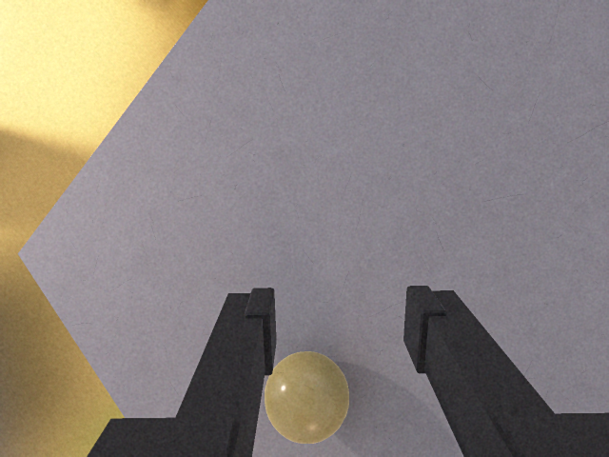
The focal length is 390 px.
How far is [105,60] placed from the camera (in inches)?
53.62

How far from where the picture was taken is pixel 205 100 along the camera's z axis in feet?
1.05

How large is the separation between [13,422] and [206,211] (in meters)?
1.76

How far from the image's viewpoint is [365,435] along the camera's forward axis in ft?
0.91

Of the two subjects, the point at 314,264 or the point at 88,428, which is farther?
the point at 88,428

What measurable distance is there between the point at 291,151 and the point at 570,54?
0.19 metres

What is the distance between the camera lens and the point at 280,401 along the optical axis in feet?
0.79

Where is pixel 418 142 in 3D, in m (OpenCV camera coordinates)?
(0.077, -0.058, 0.265)

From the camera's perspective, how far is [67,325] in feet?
1.22

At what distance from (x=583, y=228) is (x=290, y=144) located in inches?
7.82

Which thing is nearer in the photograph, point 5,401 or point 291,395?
point 291,395

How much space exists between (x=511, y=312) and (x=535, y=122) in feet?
0.39

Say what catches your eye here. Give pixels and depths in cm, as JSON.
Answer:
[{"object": "ball", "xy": [306, 397], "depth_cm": 23.5}]

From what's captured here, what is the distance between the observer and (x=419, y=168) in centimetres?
26.5

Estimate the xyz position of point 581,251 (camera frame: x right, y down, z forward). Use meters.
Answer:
(0.166, 0.014, 0.234)

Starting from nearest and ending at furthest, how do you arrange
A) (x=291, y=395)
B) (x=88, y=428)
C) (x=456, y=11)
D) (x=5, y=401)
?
(x=291, y=395) → (x=456, y=11) → (x=88, y=428) → (x=5, y=401)

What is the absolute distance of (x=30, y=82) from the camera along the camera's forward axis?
148.3cm

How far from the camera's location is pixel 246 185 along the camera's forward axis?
0.31 meters
